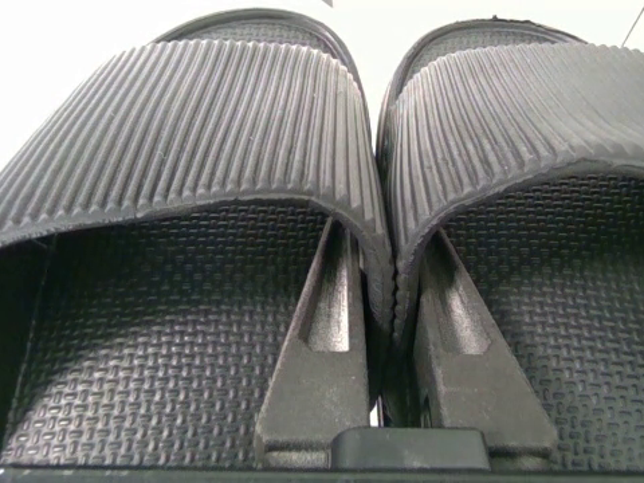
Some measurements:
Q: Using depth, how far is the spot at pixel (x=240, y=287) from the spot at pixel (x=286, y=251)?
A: 0.016 m
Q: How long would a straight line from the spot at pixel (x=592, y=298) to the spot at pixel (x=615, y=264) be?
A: 0.014 m
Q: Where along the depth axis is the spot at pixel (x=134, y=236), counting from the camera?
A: 0.115 m
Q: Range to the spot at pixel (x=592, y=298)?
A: 0.108 m
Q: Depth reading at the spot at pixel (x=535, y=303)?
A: 0.106 m
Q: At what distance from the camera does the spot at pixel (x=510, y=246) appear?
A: 0.117 m
